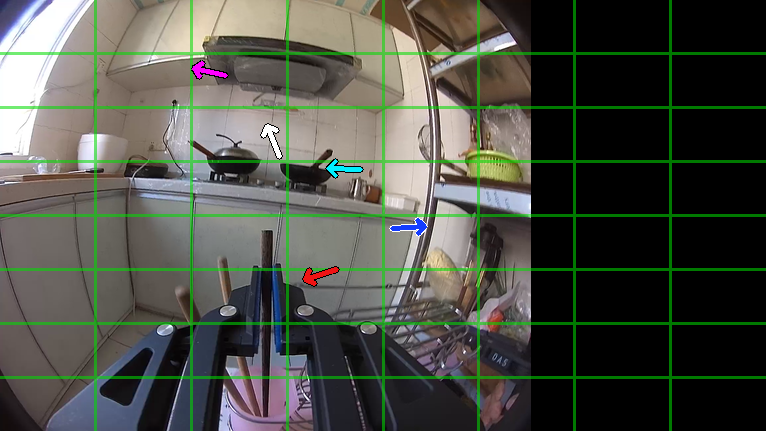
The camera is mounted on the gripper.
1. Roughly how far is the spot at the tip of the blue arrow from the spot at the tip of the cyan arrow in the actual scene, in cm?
104.6 centimeters
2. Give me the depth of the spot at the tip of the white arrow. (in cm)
136.6 centimeters
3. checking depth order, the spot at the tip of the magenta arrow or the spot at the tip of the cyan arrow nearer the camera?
the spot at the tip of the magenta arrow
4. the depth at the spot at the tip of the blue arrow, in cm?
46.3 centimeters
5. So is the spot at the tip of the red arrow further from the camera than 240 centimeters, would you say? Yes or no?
no
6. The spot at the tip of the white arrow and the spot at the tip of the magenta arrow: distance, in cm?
67.4 centimeters
